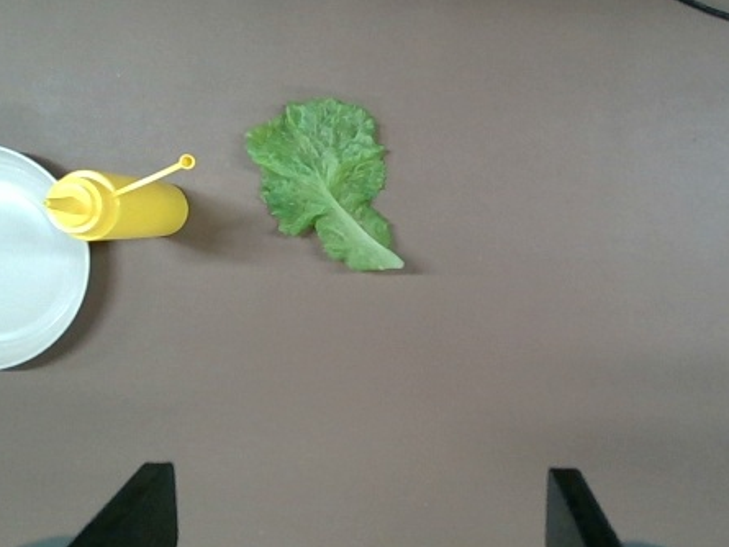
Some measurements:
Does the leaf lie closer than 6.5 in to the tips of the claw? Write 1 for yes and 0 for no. 0
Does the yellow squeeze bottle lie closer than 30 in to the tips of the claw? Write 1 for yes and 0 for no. 1
